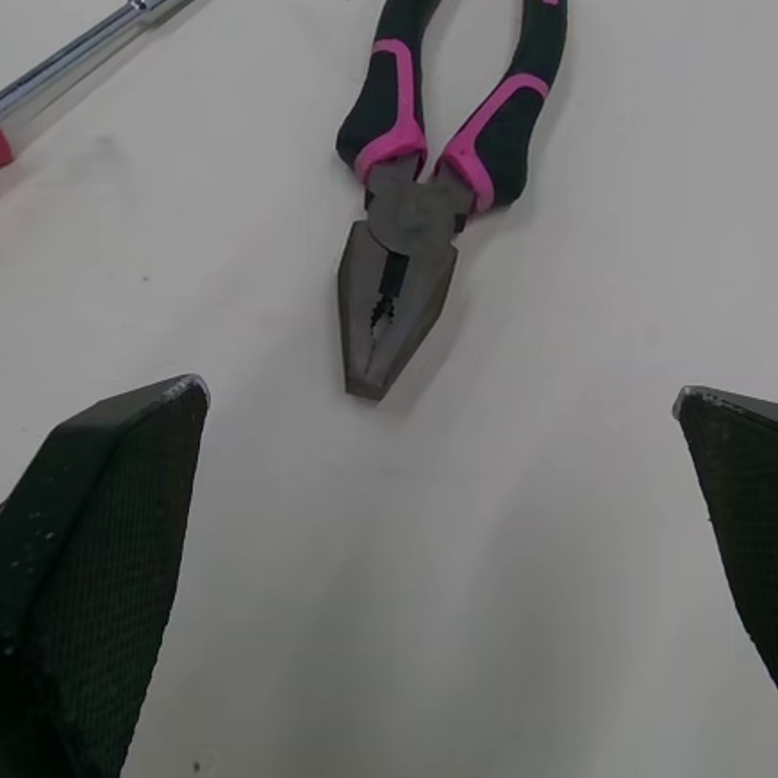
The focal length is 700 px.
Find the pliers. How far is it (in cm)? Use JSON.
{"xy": [398, 261], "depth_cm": 15.6}
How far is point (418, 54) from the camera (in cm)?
18.3
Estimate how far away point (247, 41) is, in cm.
19.4
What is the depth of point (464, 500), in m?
0.145
